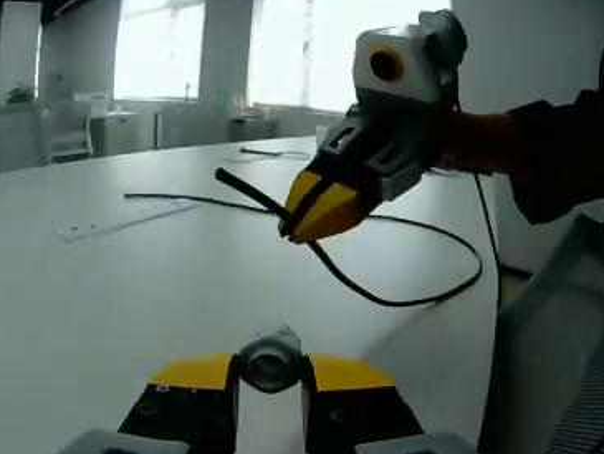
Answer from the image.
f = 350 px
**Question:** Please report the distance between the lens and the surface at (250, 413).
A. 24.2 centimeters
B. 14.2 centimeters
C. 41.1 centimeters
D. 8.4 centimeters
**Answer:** A

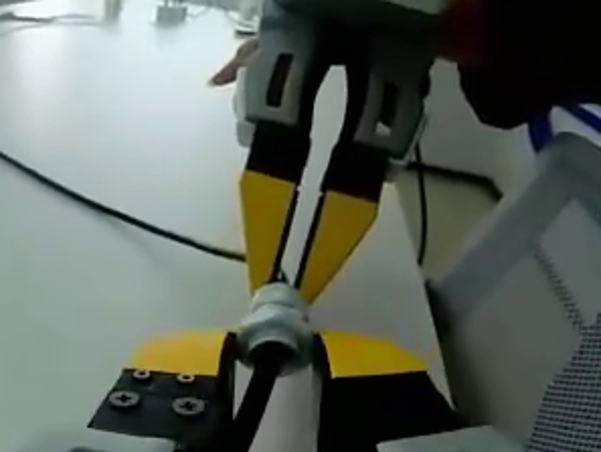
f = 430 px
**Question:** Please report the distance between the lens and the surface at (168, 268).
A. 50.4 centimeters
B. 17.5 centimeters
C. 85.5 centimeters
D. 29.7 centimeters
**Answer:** D

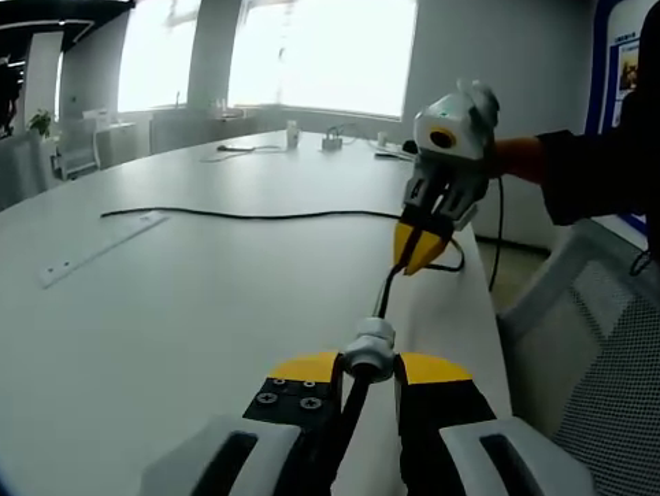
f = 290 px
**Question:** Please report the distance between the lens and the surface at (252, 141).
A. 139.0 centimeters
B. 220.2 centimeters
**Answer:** A

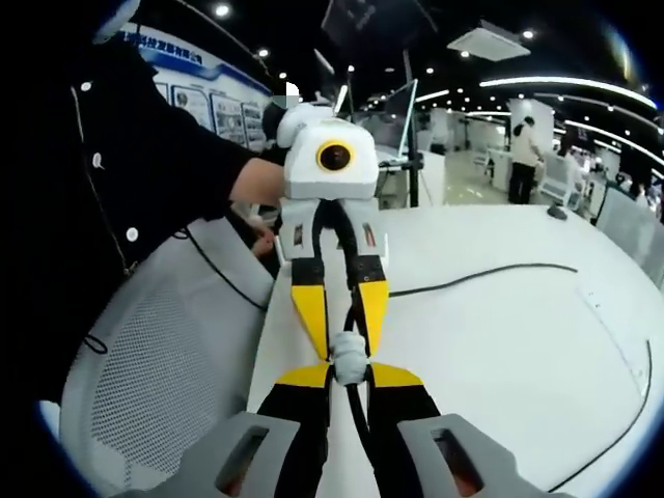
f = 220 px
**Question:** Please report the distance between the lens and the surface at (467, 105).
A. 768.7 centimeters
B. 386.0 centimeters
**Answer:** B

